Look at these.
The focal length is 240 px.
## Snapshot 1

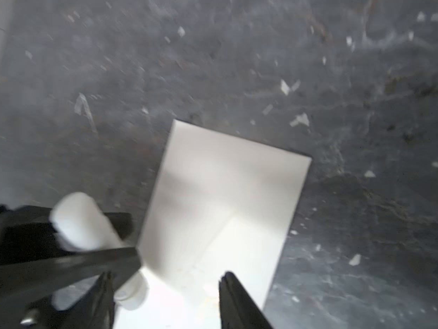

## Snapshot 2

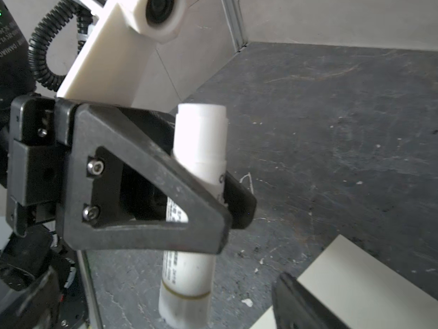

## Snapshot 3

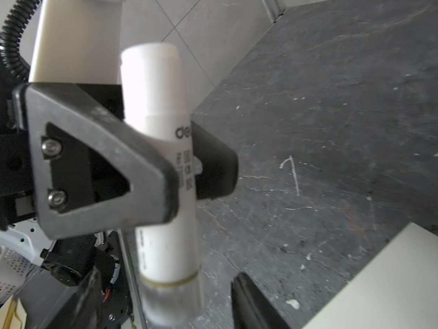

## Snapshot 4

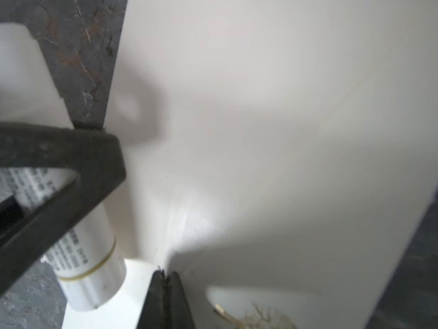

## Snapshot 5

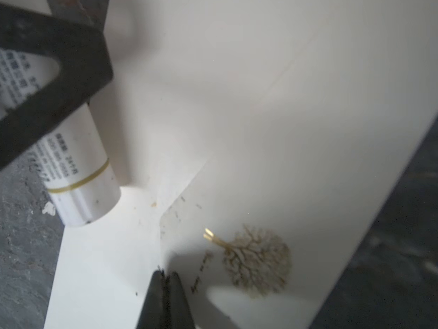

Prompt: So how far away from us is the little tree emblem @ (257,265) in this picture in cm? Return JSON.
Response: {"answer_cm": 8.7}

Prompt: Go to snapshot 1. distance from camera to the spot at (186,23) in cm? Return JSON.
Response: {"answer_cm": 21.4}

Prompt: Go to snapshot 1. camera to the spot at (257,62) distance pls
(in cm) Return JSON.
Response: {"answer_cm": 18.5}

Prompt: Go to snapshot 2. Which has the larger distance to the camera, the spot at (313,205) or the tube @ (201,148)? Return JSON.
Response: {"answer": "spot at (313,205)"}

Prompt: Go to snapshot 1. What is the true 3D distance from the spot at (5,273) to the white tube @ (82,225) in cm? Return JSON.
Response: {"answer_cm": 4.2}

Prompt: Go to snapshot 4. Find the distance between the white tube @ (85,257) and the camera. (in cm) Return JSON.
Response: {"answer_cm": 7.8}

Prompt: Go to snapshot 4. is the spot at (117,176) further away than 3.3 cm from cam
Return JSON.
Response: {"answer": true}

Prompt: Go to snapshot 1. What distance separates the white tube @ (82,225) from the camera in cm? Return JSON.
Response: {"answer_cm": 12.2}

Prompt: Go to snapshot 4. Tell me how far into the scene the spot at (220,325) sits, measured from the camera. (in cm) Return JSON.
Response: {"answer_cm": 9.4}

